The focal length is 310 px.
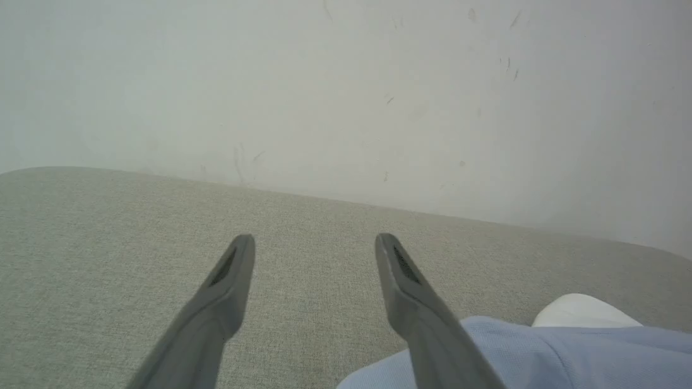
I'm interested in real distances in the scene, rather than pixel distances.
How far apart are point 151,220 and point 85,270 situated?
0.270 feet

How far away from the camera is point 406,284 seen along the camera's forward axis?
8.2 cm

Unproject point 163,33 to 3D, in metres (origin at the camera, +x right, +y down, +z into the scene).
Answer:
(-0.264, -0.235, 0.432)

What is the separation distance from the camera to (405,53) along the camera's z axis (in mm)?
467

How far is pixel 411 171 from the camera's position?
22.30 inches

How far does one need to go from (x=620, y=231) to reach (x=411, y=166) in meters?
0.48

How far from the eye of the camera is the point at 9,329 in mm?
169

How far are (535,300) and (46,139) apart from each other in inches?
29.55

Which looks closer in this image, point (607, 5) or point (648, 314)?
point (648, 314)

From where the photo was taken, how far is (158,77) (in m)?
0.46

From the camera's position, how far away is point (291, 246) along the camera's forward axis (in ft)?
0.98

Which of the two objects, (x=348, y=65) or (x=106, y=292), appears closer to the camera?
(x=106, y=292)

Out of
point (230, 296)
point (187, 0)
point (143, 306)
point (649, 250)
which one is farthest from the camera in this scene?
point (649, 250)

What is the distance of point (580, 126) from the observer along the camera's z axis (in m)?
0.54

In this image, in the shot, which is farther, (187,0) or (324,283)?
(187,0)

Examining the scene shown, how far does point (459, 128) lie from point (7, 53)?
72.5 centimetres

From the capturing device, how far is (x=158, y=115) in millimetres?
491

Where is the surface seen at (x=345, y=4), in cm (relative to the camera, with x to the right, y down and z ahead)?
(-0.2, -26.3, 43.0)

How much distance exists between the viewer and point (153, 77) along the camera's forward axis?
0.46 meters

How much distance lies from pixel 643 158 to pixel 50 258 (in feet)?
2.82

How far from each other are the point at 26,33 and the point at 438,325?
66.4 cm

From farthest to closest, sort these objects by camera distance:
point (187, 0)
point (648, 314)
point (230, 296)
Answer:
1. point (187, 0)
2. point (648, 314)
3. point (230, 296)

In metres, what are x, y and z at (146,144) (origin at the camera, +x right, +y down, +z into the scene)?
(-0.345, -0.086, 0.513)
